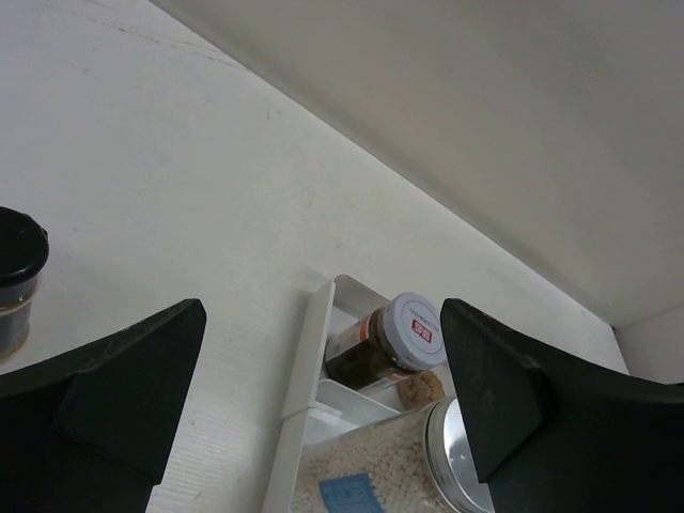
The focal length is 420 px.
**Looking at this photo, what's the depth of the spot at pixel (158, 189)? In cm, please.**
36.5 centimetres

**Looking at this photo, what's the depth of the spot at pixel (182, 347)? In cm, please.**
13.0 centimetres

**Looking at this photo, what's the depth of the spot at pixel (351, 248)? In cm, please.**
48.0 centimetres

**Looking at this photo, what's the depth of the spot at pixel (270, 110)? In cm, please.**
52.6 centimetres

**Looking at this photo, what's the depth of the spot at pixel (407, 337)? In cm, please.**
30.8 centimetres

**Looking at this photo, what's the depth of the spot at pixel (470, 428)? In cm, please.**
11.9 centimetres

